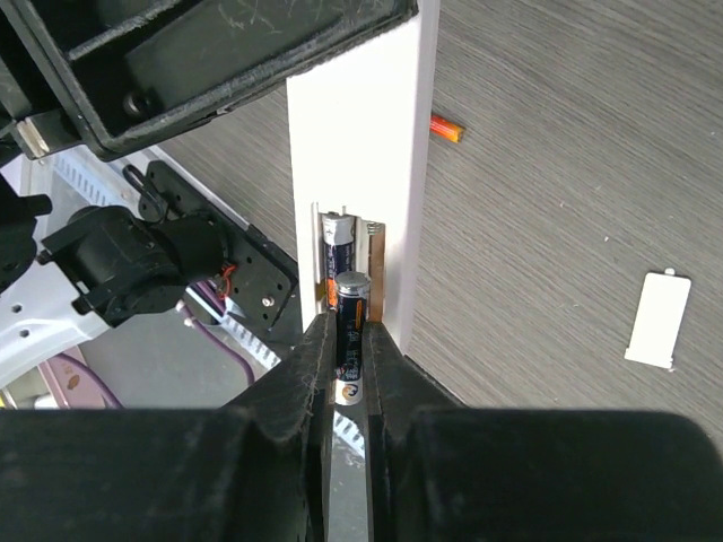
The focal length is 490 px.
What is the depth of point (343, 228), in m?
0.14
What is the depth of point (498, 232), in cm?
34.0
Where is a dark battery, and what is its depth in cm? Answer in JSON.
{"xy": [351, 281], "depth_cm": 14.1}
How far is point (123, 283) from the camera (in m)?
0.35
